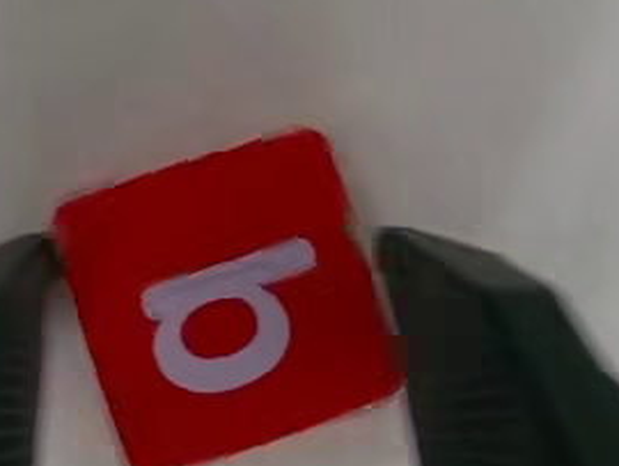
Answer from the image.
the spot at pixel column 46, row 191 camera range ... 10.1 centimetres
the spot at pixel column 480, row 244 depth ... 11.0 centimetres
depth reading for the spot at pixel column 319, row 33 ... 10.7 centimetres
